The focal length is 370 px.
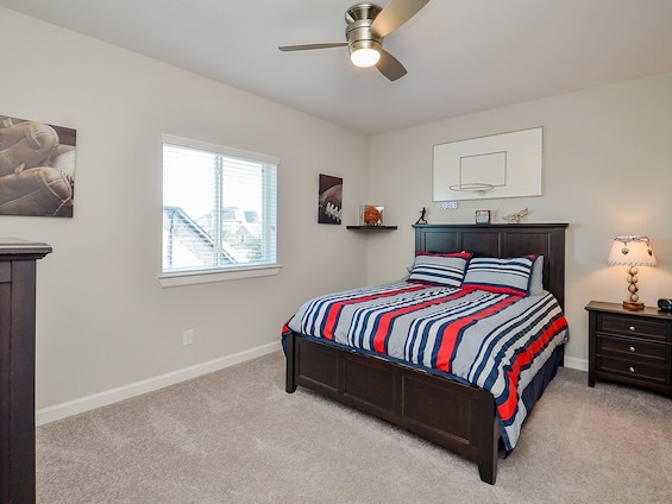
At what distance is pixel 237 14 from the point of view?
227cm

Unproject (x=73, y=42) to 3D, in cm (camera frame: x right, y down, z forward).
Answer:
(-176, -140, 247)

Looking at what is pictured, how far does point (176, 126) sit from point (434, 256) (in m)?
2.78

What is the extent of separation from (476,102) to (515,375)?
279 centimetres

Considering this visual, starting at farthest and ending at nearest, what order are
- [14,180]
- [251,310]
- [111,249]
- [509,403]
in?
[251,310] → [111,249] → [14,180] → [509,403]

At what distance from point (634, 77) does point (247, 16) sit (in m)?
3.19

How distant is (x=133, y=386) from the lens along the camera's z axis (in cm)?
282

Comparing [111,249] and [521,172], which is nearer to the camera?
[111,249]

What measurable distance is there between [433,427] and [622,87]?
10.8 feet

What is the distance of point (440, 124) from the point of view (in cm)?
435

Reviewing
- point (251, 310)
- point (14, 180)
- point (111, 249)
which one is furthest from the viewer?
point (251, 310)

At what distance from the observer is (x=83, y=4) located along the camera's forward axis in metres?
2.17

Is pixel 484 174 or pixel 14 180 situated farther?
pixel 484 174

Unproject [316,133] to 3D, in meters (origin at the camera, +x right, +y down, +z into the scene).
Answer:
(-0.22, -1.35, 4.26)

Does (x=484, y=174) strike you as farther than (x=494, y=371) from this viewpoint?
Yes

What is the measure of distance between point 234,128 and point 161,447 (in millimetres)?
2608

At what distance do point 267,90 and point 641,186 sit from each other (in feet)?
11.1

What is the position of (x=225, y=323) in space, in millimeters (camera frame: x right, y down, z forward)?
(-1023, 665, 3434)

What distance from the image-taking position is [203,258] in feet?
10.8

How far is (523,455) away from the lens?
6.94ft

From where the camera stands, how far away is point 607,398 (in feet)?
9.36

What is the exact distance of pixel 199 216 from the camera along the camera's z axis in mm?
3225

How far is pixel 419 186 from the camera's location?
4.54 metres
